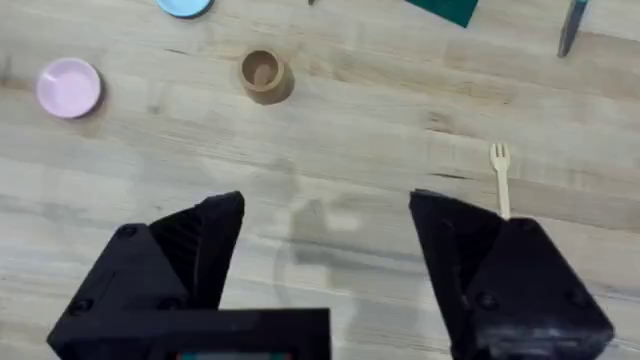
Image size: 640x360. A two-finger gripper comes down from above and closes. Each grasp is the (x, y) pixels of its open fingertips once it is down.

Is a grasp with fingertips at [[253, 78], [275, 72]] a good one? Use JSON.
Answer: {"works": false, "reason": "too_narrow"}

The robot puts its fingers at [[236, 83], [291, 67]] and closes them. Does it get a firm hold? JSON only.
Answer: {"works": true}

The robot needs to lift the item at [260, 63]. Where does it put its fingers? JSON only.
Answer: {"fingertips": [[234, 87], [295, 69]]}

